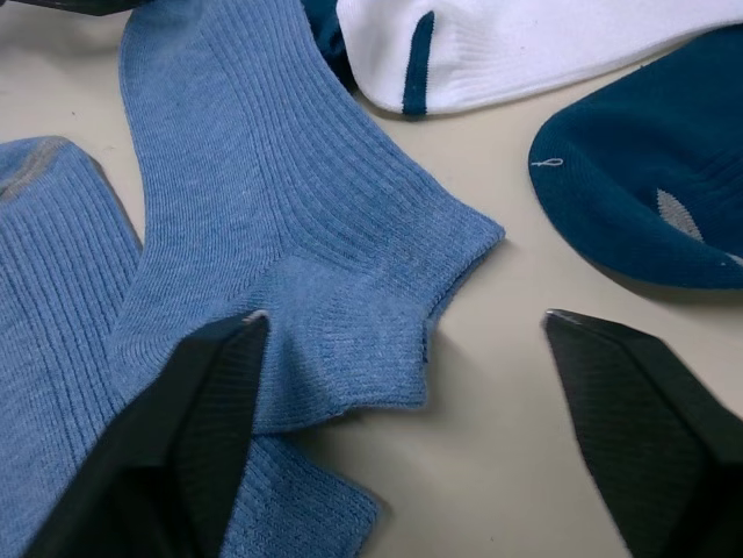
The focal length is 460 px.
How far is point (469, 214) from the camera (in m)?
0.13
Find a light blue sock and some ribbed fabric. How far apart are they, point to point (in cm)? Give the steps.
Light blue sock: pixel (67, 241), depth ≈ 14.6 cm
Ribbed fabric: pixel (287, 209), depth ≈ 13.9 cm
Gap in the image plane ≈ 7.3 cm
Depth gap = 14.6 - 13.9 = 0.7 cm
Straight-line distance = √(gap in the image plane² + depth gap²) = √(7.3² + 0.7²) = 7.3 cm
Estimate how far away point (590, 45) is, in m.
0.16
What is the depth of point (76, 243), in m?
0.14
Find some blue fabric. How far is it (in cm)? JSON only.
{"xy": [416, 78], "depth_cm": 15.8}
